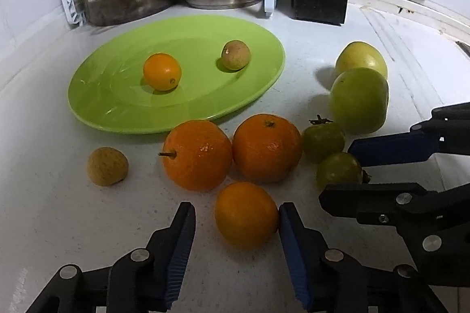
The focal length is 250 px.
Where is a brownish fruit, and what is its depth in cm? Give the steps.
Position in the image: (235, 54)
Opposite edges: (225, 45), (245, 66)
Apparent span = √((245 - 225)² + (66 - 45)²) = 29 px
Physical span ≈ 2.7 cm
Depth = focal length × physical span / apparent span = 250 × 2.7 / 29 = 23.3 cm
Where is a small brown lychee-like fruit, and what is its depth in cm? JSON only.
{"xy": [107, 166], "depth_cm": 14.1}
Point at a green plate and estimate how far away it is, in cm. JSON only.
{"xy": [105, 112], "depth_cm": 18.1}
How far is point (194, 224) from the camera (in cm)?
11.7
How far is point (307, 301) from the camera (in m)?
0.064
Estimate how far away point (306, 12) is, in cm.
33.0
